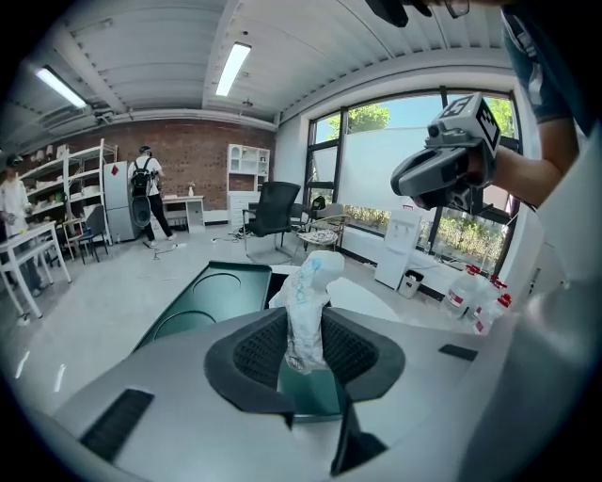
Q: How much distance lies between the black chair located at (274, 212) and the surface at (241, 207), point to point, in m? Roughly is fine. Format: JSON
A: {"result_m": 1.8}
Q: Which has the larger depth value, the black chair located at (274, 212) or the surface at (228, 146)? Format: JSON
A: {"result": "surface at (228, 146)"}
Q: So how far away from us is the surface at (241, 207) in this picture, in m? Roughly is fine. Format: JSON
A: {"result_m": 3.0}
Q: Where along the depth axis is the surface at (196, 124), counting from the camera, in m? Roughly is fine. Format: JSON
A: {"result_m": 2.2}
